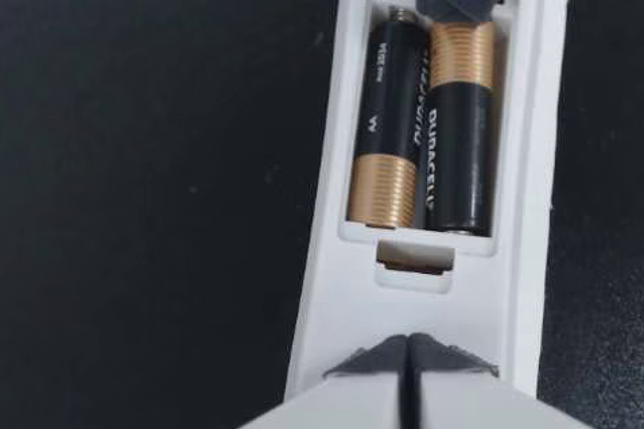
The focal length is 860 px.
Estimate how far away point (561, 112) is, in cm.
22.7
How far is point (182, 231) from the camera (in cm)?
21.8
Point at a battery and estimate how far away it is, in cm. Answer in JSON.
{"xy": [398, 57], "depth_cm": 20.1}
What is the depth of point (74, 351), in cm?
21.2
